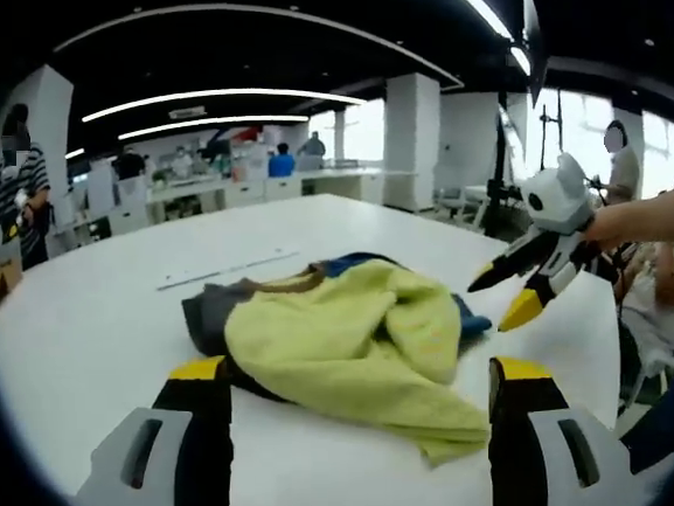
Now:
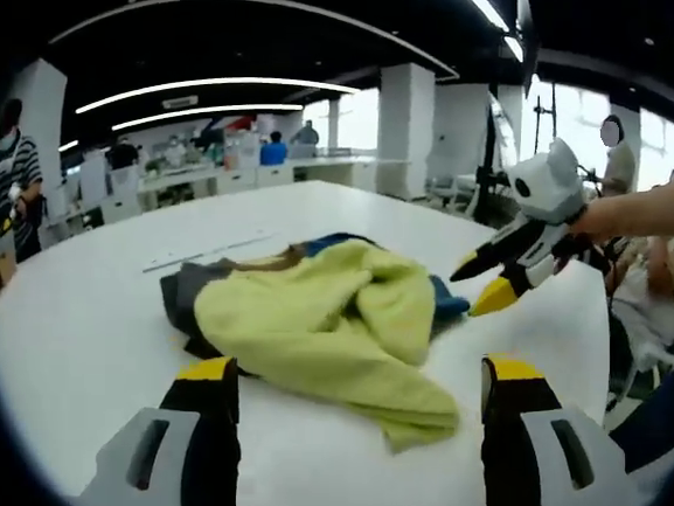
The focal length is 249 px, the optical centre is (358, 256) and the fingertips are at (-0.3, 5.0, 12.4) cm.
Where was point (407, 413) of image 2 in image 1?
[442, 430]
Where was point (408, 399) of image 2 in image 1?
[444, 418]
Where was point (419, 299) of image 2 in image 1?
[446, 321]
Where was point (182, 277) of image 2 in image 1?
[206, 300]
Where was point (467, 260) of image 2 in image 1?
[484, 271]
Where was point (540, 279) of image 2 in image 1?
[561, 288]
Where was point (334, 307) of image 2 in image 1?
[366, 332]
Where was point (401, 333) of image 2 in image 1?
[431, 356]
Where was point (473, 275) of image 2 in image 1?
[489, 285]
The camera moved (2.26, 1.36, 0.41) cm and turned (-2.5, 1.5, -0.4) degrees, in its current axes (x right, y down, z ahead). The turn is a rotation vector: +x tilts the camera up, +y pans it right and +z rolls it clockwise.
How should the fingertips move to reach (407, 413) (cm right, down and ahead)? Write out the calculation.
Match in image 1: (442, 430)
Lens distortion: too large to triangulate
Depth ≈ 13.8 cm
Right of the camera ≈ 3.2 cm
Down from the camera ≈ 10.3 cm
From the fingertips = (right, down, depth) - fingertips = (3.2, 10.3, 13.8) - (-0.3, 5.0, 12.4) = (3.5, 5.3, 1.4) cm
If I closed now, would that point be between the fingertips? no
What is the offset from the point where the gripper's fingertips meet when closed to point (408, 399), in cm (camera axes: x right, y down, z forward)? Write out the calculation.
Match in image 1: (444, 418)
Lens distortion: too large to triangulate
Depth ≈ 13.9 cm
Right of the camera ≈ 3.2 cm
Down from the camera ≈ 9.2 cm
From the fingertips = (right, down, depth) - fingertips = (3.2, 9.2, 13.9) - (-0.3, 5.0, 12.4) = (3.5, 4.2, 1.5) cm
If I closed now, would that point be between the fingertips? no
